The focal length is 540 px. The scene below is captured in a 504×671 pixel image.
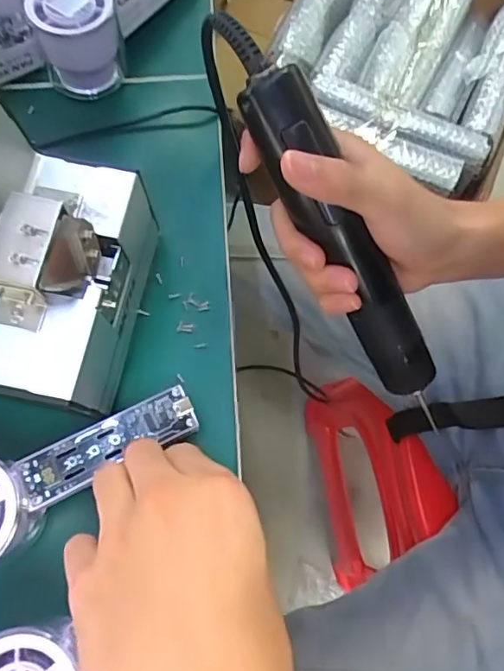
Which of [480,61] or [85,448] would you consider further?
[480,61]

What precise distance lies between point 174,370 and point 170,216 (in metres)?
0.102

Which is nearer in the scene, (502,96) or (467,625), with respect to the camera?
(467,625)

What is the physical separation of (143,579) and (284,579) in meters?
0.845

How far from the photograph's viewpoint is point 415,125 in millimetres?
755

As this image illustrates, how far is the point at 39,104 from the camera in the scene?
0.377 m

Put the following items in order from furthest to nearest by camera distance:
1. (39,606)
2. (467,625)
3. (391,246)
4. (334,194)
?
1. (467,625)
2. (39,606)
3. (391,246)
4. (334,194)

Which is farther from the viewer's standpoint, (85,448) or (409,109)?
(409,109)

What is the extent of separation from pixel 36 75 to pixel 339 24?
61.5 centimetres

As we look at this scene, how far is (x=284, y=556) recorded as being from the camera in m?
0.981

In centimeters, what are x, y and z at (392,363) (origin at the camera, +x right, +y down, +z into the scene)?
(8.1, 1.6, 31.4)

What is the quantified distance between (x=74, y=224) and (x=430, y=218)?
6.92 inches

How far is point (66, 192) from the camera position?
0.894ft

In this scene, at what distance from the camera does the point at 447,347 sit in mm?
493

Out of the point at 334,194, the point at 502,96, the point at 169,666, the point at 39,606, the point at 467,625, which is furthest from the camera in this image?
the point at 502,96

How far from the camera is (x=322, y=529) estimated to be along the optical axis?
3.356ft

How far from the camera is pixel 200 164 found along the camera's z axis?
1.182 ft

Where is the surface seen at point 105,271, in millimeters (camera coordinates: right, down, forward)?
(-74, -33, 273)

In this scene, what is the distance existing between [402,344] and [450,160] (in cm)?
53.1

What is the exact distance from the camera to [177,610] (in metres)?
0.179

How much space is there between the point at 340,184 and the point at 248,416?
0.863 m

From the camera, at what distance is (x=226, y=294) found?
345 mm

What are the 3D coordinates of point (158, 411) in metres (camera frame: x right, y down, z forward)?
(-0.050, 0.041, 0.296)
